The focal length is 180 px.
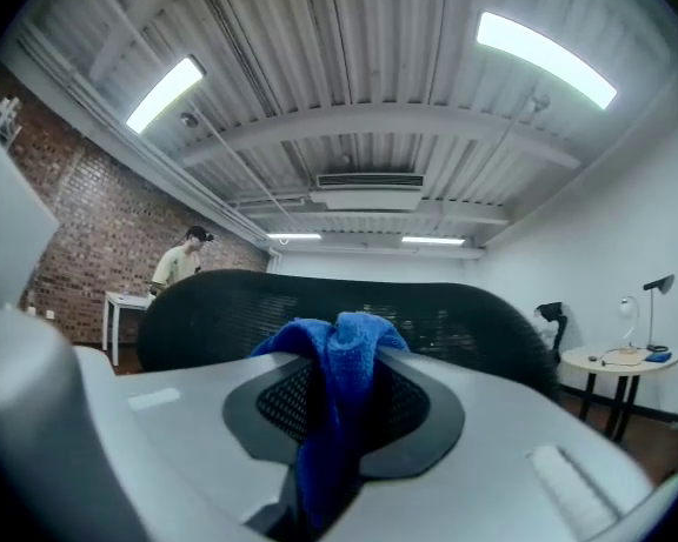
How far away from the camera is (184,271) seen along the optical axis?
146.4 cm

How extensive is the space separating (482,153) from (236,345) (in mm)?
2797

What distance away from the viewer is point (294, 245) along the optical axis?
15.105ft

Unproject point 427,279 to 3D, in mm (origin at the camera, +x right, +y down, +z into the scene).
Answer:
(2213, 226, 4163)

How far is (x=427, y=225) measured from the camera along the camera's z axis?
140.82 inches

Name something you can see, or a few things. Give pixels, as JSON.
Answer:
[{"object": "small round table", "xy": [622, 362]}, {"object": "cloth", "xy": [336, 396]}]

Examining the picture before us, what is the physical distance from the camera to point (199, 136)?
1707 mm

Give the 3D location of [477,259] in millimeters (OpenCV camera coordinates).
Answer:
(3394, -247, 3695)

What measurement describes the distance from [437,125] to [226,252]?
4.22 m

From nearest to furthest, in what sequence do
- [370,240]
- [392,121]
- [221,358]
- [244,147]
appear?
1. [221,358]
2. [392,121]
3. [244,147]
4. [370,240]

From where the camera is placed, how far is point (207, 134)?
1690 millimetres

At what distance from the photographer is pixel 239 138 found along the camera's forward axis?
5.224 ft

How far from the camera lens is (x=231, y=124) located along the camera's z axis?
1582 millimetres

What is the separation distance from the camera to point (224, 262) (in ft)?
11.58

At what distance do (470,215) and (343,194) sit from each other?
2.24 m

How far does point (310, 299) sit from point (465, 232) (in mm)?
4584

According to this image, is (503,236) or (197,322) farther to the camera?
(503,236)

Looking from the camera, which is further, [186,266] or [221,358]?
[186,266]
